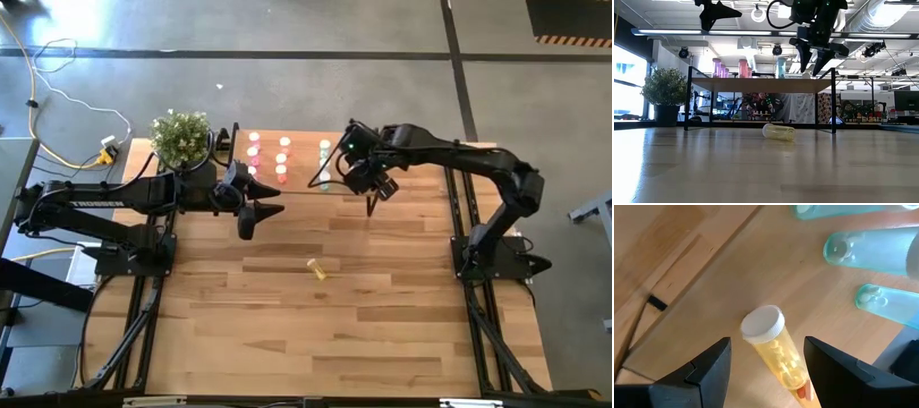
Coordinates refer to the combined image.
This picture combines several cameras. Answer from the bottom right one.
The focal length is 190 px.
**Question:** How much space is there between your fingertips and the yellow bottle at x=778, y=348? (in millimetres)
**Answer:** 5 mm

